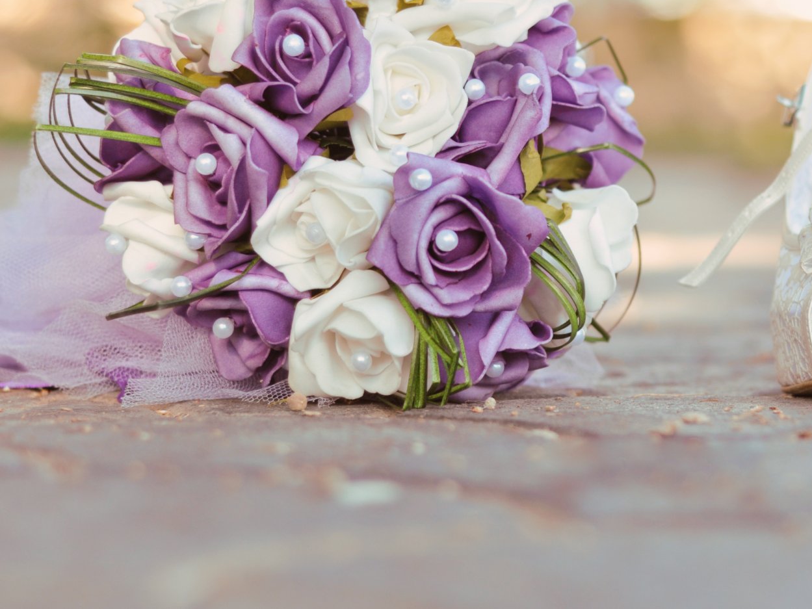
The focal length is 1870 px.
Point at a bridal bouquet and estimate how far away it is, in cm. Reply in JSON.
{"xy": [359, 146], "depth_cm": 77.1}
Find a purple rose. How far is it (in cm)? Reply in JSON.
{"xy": [457, 241], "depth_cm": 75.6}
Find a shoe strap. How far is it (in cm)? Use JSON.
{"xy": [800, 160], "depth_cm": 85.8}
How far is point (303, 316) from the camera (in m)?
0.764
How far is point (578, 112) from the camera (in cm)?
82.5
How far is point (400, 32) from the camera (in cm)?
77.9
